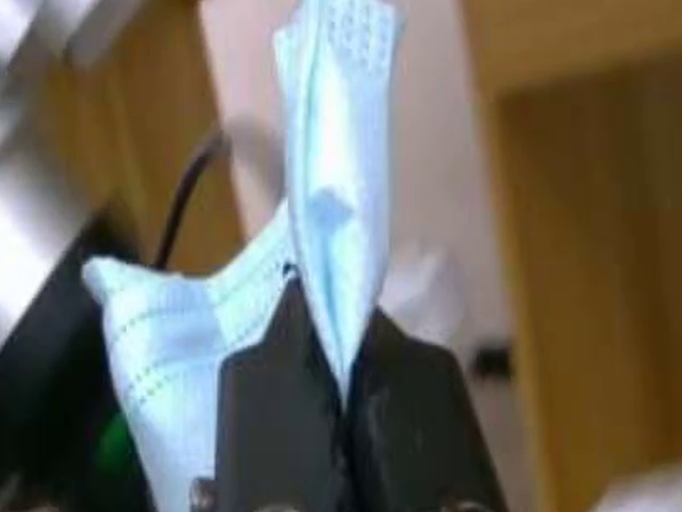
<question>Give the range difference of the spot at column 596, row 319 relative to the spot at column 413, row 383. Use m. Format: JSON</question>
<answer>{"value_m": 0.544}</answer>
<question>The spot at column 593, row 204 is less than 0.42 m from camera, true? Format: JSON</question>
<answer>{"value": false}</answer>
<question>Not the pixel distance, the real one: how far is the spot at column 659, row 447 from the spot at column 521, row 34? Use m. Format: JSON</question>
<answer>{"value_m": 0.322}</answer>
<question>From the camera, how far is the spot at column 659, row 447? Use m. Format: JSON</question>
<answer>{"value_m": 0.733}</answer>
<question>So is the spot at column 534, row 248 further from the camera than 0.9 m, would you say? Format: JSON</question>
<answer>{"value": false}</answer>
<question>From this vantage point, how far off is the spot at column 521, row 34? Use m. Format: JSON</question>
<answer>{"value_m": 0.578}</answer>
